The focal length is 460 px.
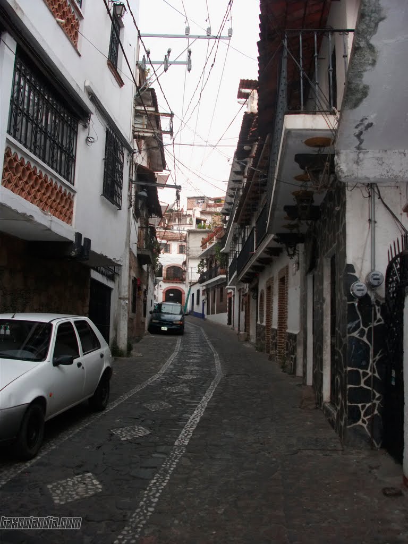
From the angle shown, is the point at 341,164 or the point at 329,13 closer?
the point at 341,164

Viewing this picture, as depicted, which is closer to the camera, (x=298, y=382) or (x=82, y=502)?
(x=82, y=502)

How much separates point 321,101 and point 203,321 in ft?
122

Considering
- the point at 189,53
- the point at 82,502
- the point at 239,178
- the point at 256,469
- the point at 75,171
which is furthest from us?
the point at 239,178

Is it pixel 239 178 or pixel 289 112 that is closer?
pixel 289 112

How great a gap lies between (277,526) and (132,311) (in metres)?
14.7

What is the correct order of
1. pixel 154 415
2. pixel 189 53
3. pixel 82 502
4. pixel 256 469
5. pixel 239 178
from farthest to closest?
pixel 239 178 > pixel 189 53 > pixel 154 415 > pixel 256 469 > pixel 82 502

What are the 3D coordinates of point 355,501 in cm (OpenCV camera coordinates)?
(132, 201, 399)

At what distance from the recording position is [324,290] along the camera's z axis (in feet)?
24.5

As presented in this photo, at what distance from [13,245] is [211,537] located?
598cm

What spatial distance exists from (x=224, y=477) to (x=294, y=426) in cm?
217

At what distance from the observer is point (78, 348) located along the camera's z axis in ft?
20.6

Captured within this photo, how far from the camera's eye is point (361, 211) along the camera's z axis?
5.55 metres

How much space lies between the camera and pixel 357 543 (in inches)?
129

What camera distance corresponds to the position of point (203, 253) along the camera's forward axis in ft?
146

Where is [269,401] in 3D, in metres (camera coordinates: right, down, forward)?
(1.17, 2.31, 8.15)

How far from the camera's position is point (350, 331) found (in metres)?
5.45

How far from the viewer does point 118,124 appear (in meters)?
12.3

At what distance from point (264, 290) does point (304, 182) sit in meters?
11.1

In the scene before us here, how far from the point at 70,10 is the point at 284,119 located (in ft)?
18.8

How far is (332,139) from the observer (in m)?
5.56

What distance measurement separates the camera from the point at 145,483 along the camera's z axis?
428cm

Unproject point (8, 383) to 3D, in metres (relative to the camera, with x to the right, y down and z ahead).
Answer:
(-1.91, 1.09, 4.45)
